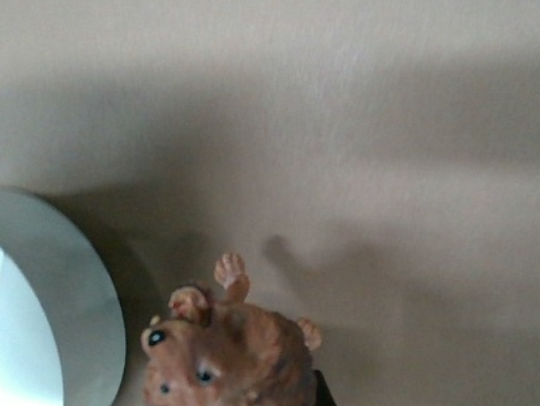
What distance separates the spot @ column 228, row 397 from the spot at pixel column 261, row 165? [centimetres] Return JSON. -> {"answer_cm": 9}
Distance of the spot at pixel column 263, row 301 from the lens? [centimetres] Return JSON. -> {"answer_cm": 19}
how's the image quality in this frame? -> It's a bit soft and grainy, with dim, uneven lighting and blurry shadows.
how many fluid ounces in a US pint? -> 16 fluid ounces
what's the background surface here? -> plain beige surface
What distance separates the spot at pixel column 322, row 100 from the camera? [centimetres] Return JSON. -> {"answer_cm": 17}
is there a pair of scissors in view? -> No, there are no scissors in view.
please estimate depth for the spot @ column 228, row 397
[centimetres] Return JSON. -> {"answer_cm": 10}
